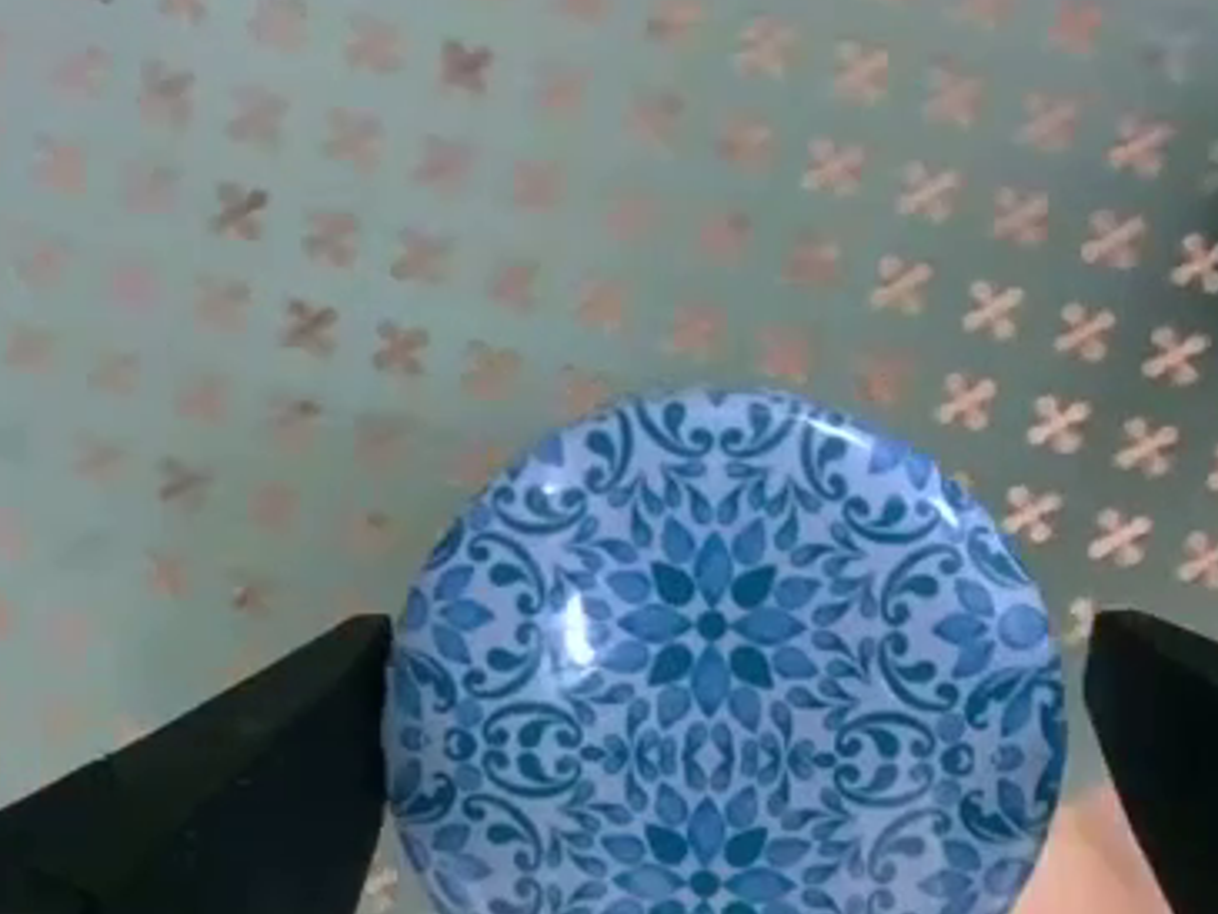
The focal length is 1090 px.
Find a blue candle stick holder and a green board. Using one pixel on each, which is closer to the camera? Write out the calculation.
Blue candle stick holder: pixel (725, 725), depth: about 8.6 cm
Green board: pixel (11, 261), depth: about 12.7 cm
Compare the depths: 8.6 < 12.7
Answer: blue candle stick holder
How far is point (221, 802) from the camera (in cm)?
7.0
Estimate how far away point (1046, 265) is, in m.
0.124
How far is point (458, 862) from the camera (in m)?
0.089
